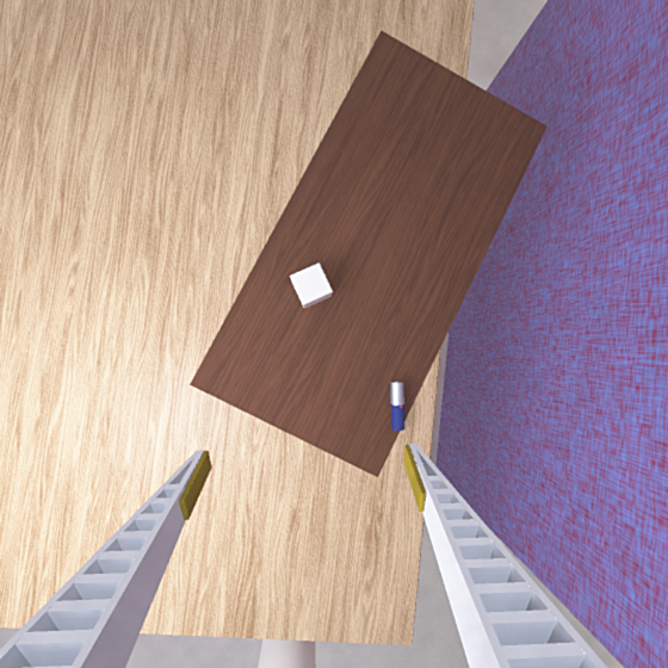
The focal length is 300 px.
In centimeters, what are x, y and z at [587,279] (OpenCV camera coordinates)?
(47.7, -10.2, 56.5)

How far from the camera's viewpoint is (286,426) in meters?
0.416

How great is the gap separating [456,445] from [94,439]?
3.081ft

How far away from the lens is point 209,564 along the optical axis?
402 millimetres

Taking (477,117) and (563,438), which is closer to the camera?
(477,117)

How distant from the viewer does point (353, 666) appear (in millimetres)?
1047

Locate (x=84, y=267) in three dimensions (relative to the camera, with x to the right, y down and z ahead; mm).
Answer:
(-336, -89, 404)

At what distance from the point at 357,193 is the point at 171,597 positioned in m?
0.606

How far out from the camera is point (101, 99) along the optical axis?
0.413m

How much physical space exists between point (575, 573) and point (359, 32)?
0.947 m

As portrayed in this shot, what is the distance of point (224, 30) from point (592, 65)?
71.5 centimetres

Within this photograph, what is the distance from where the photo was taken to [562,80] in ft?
2.261

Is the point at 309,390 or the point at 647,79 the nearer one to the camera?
the point at 309,390

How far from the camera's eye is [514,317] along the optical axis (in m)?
0.758

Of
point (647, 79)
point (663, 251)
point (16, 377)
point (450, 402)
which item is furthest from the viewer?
point (450, 402)

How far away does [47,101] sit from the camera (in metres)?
0.408

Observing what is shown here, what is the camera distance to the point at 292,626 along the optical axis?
1.335 feet
